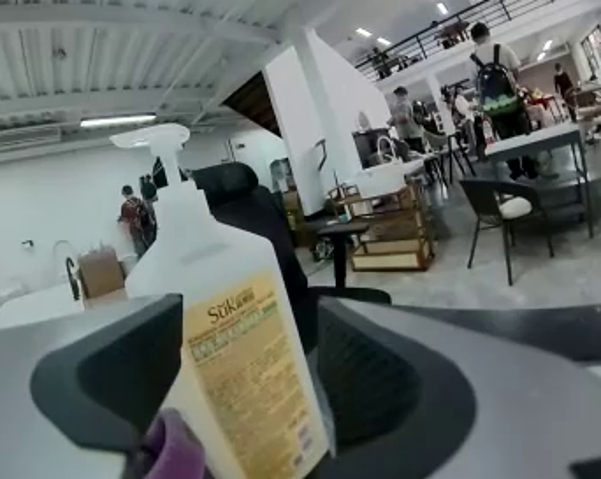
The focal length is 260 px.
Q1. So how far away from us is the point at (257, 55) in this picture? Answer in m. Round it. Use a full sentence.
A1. In this image, the depth of the point at (257, 55) is roughly 3.00 meters.

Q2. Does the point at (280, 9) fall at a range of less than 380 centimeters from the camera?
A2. Yes

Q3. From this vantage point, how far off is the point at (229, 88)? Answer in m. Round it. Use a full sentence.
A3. Along the camera's viewing axis, the point at (229, 88) is 3.72 meters out.

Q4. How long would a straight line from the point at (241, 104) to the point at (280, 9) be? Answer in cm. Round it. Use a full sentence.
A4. The distance separating the point at (241, 104) and the point at (280, 9) is roughly 222 centimeters.

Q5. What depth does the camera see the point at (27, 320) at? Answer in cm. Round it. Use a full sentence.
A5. The point at (27, 320) appears at a camera distance of 111 centimeters.

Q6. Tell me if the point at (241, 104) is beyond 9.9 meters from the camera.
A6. No

